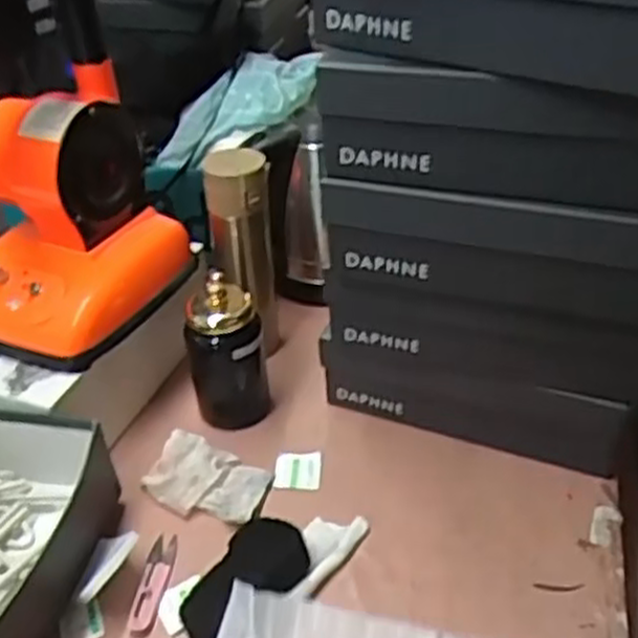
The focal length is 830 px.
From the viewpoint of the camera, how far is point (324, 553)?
716 mm

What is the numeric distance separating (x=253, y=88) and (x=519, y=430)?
0.54 m

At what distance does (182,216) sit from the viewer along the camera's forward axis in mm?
1065

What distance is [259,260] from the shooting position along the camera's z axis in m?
0.90

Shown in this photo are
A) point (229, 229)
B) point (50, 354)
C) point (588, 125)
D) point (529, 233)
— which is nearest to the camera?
point (588, 125)

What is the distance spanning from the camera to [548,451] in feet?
2.59

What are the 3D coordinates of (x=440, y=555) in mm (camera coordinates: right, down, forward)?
(105, 204, 709)

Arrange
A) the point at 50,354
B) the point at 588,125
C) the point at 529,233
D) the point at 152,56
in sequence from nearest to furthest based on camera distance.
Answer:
1. the point at 588,125
2. the point at 529,233
3. the point at 50,354
4. the point at 152,56

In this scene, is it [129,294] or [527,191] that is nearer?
[527,191]

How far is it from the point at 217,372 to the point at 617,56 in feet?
1.62

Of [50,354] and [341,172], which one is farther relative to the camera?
[50,354]

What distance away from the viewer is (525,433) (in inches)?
30.96

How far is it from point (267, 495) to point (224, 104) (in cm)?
48.8

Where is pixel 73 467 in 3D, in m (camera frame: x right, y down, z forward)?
(-0.230, 0.140, 0.773)

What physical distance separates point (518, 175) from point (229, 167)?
0.995 feet

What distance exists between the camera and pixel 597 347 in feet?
2.24

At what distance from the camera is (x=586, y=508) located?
752 millimetres

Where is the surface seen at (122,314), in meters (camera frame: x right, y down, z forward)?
(-0.198, -0.004, 0.829)

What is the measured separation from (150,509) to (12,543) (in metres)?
0.12

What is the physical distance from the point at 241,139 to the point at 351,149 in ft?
1.25

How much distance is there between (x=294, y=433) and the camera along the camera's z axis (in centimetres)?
84.6

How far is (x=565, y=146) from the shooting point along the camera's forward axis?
23.30 inches

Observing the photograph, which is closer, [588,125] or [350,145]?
[588,125]
